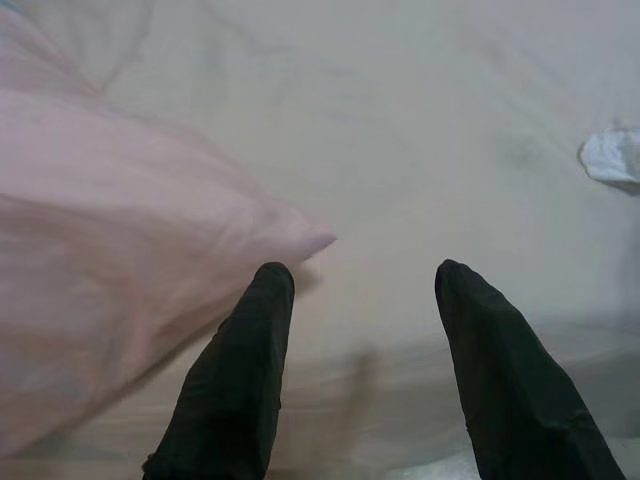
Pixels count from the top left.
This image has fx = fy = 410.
Question: Based on this photo, what's the distance between the pink pillow at [111, 250] and the surface at [280, 160]?
Answer: 16.1 centimetres

Question: In three-dimensional space, how far apart are the surface at [81, 45] and the surface at [384, 134]?
Answer: 33.9 centimetres

Question: What distance is the surface at [81, 45] from the camera at?
Answer: 42.0 centimetres

Question: How far is the pink pillow at [111, 250] from me, looking through this camera?
Answer: 17.2 centimetres

Question: distance from the surface at [157, 229] to the surface at [251, 364]?
Answer: 12.6 centimetres

